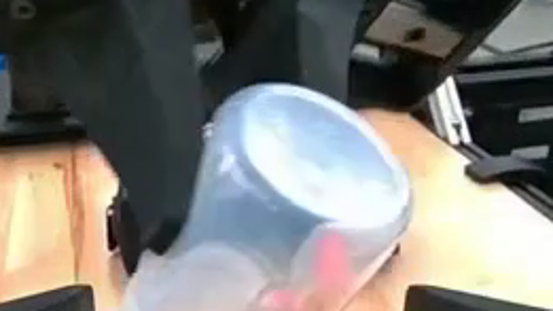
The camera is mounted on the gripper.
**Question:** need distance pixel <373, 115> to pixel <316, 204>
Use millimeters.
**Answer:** The distance is about 617 mm.

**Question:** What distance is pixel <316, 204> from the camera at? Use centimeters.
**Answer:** It's 10.2 cm away.

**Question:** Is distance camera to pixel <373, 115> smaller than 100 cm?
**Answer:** yes

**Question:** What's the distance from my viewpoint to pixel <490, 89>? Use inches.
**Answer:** About 29.5 in from the camera.

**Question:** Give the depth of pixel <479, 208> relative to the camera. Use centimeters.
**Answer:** It's 52.3 cm away.

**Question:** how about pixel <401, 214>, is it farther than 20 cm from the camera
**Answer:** no

